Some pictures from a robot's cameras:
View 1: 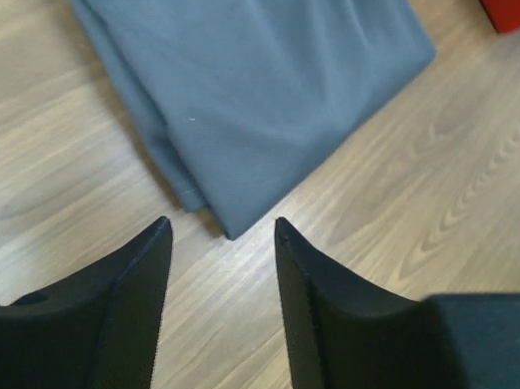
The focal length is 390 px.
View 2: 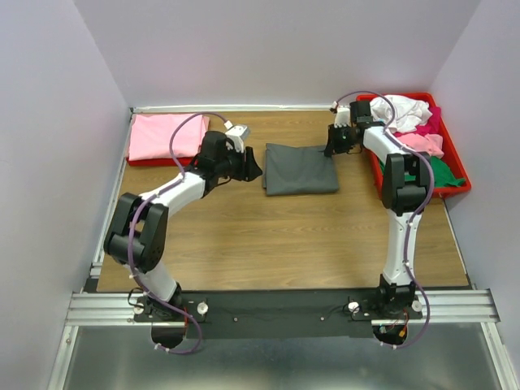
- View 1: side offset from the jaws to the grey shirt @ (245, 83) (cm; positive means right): 1
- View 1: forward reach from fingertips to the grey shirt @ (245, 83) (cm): 12
